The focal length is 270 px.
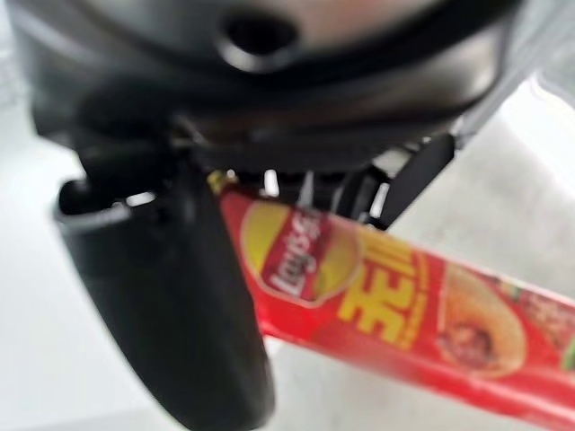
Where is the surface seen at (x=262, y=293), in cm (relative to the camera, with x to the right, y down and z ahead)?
(-0.8, 2.2, 8.7)

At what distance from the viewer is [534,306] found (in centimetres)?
8.7

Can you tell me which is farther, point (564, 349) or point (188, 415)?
point (564, 349)

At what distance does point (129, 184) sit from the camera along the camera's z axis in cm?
5.2

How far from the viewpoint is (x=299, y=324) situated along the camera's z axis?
89 mm

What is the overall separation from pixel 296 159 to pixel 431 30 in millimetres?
34

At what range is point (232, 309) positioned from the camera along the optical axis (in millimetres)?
62

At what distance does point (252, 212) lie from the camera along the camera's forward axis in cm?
9.3

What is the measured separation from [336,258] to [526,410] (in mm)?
76

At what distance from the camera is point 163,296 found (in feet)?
0.18

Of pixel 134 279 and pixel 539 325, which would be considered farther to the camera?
pixel 539 325

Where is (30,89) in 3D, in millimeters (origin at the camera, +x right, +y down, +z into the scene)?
(-45, -23, 46)

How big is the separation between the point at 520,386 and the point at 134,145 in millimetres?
122

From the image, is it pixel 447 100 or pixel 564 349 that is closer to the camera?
pixel 447 100

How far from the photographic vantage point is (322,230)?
0.304ft

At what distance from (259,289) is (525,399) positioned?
89 millimetres

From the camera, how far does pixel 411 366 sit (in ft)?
0.28
